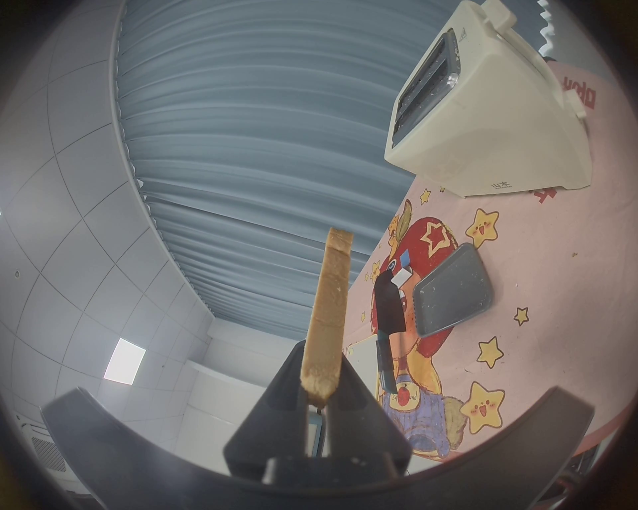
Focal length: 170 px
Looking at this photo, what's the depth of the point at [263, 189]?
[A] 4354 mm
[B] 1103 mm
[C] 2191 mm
B
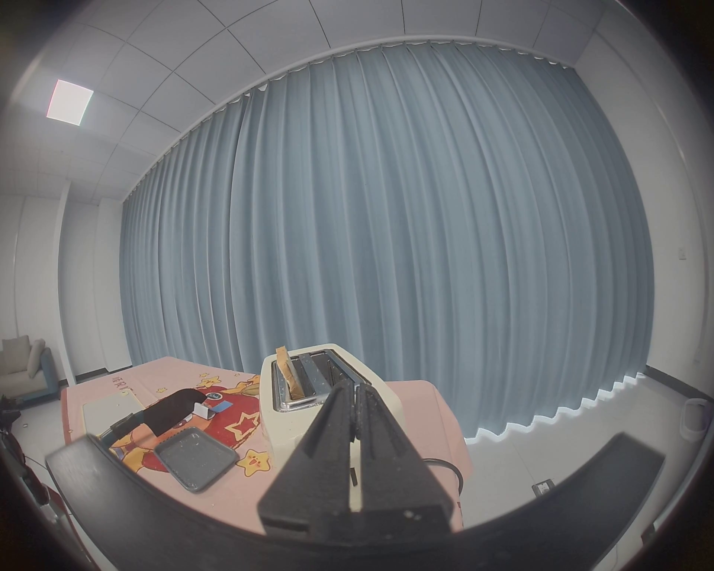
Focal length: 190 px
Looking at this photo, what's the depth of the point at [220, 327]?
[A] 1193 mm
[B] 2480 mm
A
